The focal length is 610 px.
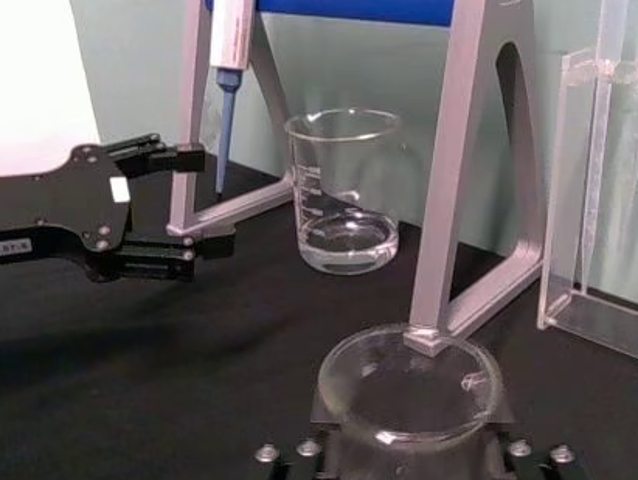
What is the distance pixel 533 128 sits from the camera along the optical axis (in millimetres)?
402

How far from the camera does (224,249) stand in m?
0.343

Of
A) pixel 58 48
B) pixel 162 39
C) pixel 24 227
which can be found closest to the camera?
pixel 24 227

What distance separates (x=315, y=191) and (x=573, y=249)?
0.195m

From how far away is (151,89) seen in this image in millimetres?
878

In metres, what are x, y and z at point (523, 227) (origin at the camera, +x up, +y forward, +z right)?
(0.010, 0.463, 0.160)

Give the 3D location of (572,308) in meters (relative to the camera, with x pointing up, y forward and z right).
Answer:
(-0.049, 0.419, 0.179)

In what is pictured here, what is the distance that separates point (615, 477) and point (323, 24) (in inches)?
17.78

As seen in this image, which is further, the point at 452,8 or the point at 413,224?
the point at 413,224

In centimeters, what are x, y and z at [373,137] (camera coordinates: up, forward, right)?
(7.5, 44.5, 4.0)

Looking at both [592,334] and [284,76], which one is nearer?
[592,334]

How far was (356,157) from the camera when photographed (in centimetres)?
45.3

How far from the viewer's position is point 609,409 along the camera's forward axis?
1.113ft

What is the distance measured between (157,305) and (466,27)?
0.304 meters

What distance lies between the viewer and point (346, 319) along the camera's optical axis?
44.5cm

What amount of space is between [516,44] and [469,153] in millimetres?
74

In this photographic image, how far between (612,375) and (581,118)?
16.0 centimetres

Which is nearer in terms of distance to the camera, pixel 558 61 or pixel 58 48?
pixel 558 61

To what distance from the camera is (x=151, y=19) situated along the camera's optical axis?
0.811 m

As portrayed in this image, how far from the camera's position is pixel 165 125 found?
35.00 inches

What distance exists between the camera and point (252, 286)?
1.625 ft

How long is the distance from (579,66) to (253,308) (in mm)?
282

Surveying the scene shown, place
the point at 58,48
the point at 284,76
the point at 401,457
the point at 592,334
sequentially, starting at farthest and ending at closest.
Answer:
the point at 58,48 > the point at 284,76 > the point at 592,334 > the point at 401,457
